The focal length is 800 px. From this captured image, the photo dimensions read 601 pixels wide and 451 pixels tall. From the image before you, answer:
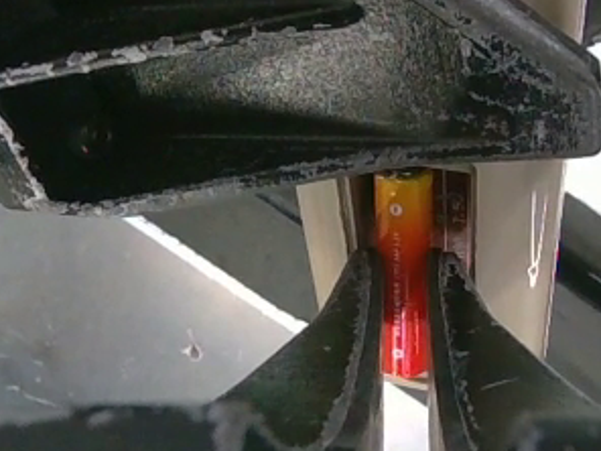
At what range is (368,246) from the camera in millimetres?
149

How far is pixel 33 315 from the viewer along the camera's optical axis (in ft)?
1.76

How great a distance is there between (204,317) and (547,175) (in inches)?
14.83

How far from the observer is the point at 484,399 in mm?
79

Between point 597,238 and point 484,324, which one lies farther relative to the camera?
point 597,238

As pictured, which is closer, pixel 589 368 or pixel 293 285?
pixel 589 368

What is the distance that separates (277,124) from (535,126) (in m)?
0.04

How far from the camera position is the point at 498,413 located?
2.96 inches

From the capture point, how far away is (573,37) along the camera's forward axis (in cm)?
10.5

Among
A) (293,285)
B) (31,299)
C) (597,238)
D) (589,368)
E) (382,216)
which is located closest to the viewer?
(382,216)

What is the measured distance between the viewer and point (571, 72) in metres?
0.10

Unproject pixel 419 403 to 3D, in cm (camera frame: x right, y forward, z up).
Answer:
(7.0, 46.3, -10.3)

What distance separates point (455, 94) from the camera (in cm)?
10.1

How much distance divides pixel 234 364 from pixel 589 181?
0.806ft

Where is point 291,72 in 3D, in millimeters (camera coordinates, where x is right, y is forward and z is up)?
(-1, 109, 21)

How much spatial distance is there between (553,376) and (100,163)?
0.249 feet

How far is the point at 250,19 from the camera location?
0.10 metres

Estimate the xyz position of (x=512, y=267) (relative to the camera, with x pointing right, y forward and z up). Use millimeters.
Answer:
(37, 134, -7)

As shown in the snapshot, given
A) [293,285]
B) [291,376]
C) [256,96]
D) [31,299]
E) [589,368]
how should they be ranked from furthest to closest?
[31,299] → [293,285] → [589,368] → [256,96] → [291,376]

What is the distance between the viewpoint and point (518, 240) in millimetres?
131

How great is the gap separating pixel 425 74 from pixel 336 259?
0.06 meters

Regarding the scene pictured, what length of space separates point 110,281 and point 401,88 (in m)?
0.41

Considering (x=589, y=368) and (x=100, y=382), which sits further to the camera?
(x=100, y=382)
